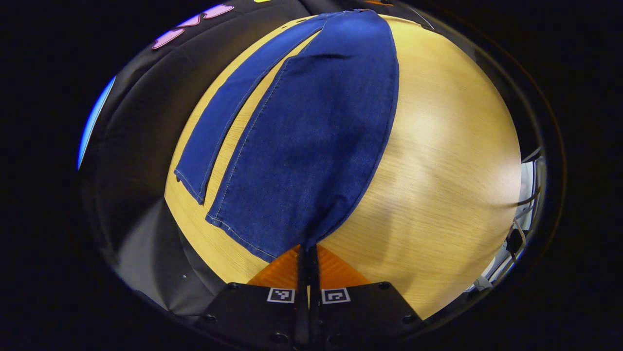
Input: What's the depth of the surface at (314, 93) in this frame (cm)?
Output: Approximately 15.0 centimeters.
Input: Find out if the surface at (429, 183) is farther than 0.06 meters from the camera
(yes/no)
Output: yes
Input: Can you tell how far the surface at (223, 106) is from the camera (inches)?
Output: About 9.1 inches from the camera.
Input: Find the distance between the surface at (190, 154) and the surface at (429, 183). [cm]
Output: My estimate is 38.7 centimeters.
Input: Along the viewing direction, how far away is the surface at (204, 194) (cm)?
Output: The surface at (204, 194) sits about 20.8 centimeters away.
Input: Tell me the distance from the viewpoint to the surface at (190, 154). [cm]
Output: Roughly 25.2 centimeters from the viewpoint.
